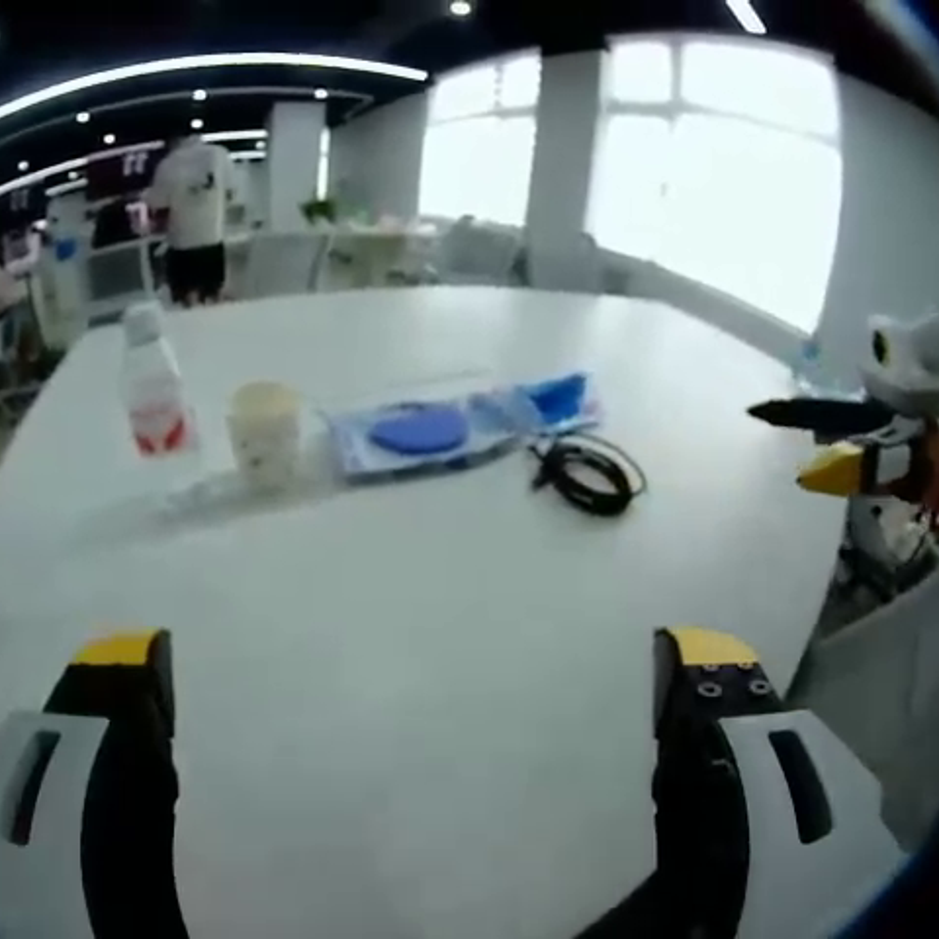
Need the paper cup's length. Use a full sentence. -> Lengthwise, the paper cup comes in at around 3.7 inches.
Tell me: the white bench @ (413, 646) or the paper cup, which is nearer the camera? Use a full sentence. -> Between the white bench and the paper cup, the one closer to the camera is the white bench.
